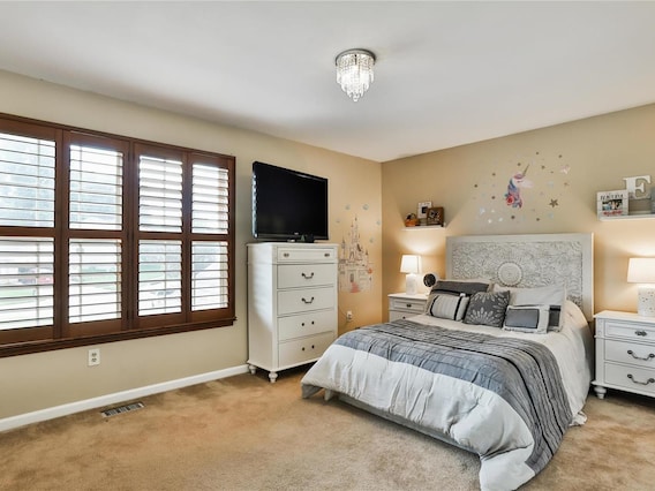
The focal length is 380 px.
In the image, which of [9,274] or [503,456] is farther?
[9,274]

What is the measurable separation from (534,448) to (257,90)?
2.95 m

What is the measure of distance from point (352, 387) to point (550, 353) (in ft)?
4.49

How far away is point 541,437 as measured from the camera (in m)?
2.12

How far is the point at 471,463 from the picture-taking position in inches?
84.4

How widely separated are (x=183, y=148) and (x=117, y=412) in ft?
7.17

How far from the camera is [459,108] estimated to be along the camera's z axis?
10.8 feet

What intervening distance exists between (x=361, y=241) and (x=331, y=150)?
122 centimetres

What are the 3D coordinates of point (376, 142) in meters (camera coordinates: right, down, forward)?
(0.55, -1.16, 4.31)

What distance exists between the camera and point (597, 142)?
3.45 meters

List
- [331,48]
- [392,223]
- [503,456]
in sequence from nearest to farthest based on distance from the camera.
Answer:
[503,456] → [331,48] → [392,223]

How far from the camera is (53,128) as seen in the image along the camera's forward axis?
2.76 meters

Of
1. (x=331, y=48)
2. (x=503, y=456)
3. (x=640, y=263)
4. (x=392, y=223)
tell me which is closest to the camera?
(x=503, y=456)

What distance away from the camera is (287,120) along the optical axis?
363 centimetres

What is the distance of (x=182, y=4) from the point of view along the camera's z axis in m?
1.92

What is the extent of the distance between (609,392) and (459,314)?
133cm

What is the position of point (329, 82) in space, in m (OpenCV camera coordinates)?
(0.01, -1.19, 2.80)

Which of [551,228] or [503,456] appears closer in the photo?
[503,456]

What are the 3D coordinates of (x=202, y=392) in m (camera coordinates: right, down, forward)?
(-1.06, 1.25, 3.27)

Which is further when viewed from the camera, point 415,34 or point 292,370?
point 292,370

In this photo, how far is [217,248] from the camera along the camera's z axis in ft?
11.9

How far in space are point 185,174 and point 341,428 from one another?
2442 mm

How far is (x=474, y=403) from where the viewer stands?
2106 mm
